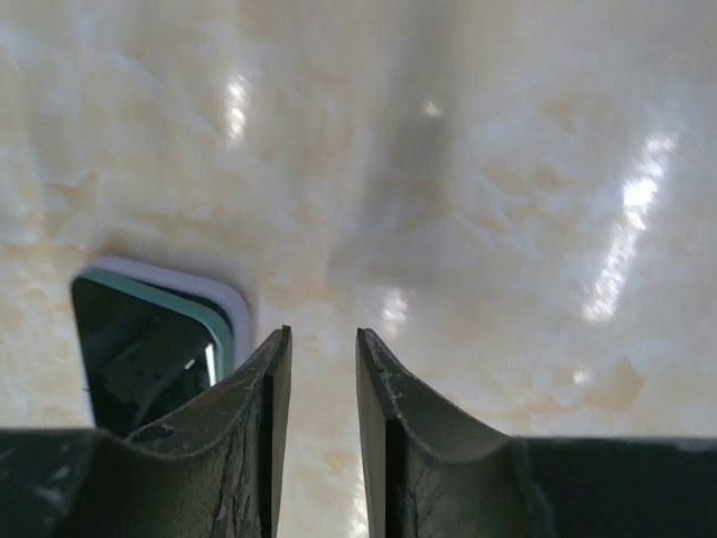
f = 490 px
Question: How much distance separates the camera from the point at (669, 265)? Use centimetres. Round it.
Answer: 15 cm.

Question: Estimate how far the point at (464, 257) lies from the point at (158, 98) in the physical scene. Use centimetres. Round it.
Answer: 12 cm.

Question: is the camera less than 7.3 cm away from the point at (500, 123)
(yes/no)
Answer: No.

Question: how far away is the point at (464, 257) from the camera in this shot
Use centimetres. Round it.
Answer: 16 cm.

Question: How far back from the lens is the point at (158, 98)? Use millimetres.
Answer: 167 mm.

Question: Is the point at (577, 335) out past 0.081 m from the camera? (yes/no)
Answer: Yes.

